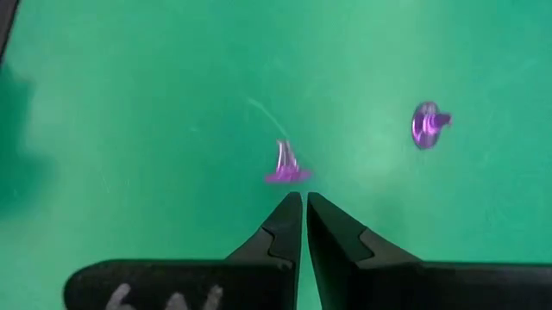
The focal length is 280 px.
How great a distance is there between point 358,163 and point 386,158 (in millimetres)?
15

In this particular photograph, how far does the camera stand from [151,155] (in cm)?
15.0

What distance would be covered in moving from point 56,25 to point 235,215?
0.472 ft

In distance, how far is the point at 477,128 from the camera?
14.8 cm

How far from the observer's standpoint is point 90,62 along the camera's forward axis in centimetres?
15.2

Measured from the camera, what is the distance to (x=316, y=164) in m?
0.149

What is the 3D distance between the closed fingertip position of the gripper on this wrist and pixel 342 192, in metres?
0.046

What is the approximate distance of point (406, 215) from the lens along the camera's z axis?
14.7 cm

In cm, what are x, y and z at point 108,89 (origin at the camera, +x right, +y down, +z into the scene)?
(-9.2, -3.7, 15.1)

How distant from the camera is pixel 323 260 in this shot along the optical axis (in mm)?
78

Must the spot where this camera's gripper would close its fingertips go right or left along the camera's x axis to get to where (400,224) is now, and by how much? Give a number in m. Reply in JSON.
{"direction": "right", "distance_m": 0.055}

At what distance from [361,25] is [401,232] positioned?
0.113 metres

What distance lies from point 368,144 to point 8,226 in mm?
198

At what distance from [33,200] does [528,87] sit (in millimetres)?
273

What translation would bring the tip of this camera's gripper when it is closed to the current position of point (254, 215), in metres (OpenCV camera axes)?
(-0.023, 0.013, 0.039)

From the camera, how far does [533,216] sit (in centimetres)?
14.6

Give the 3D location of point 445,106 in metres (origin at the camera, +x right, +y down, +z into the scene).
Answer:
(0.090, -0.027, 0.148)

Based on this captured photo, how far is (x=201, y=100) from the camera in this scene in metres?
0.151

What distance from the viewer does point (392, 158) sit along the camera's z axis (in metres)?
0.148

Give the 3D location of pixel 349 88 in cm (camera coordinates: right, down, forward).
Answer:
(3.9, -3.7, 15.0)

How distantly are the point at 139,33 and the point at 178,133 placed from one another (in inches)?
2.35

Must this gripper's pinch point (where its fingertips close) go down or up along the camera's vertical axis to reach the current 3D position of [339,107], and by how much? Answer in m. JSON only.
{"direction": "up", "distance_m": 0.045}
